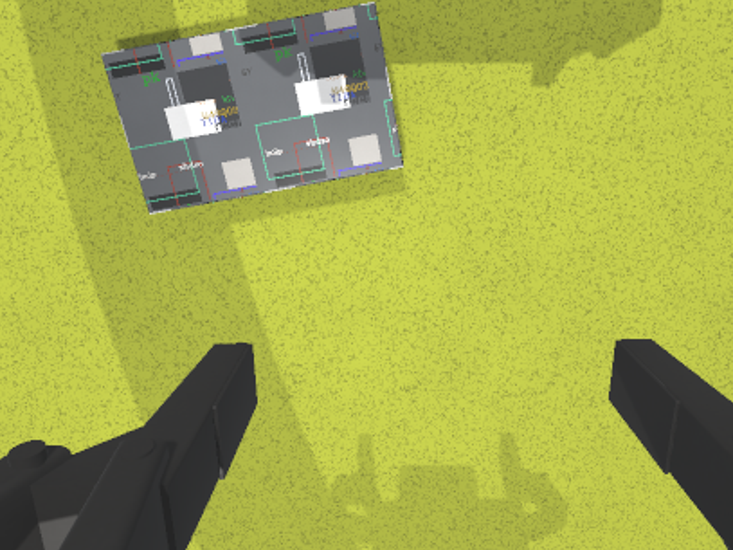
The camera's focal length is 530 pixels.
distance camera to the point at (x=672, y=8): 28.7 centimeters
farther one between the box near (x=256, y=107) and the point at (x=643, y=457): the point at (x=643, y=457)
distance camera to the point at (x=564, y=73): 29.8 centimeters
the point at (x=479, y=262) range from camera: 33.1 centimeters
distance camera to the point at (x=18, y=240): 33.3 centimeters
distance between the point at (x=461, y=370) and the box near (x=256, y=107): 20.5 centimeters
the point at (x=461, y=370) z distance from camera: 35.1 centimeters
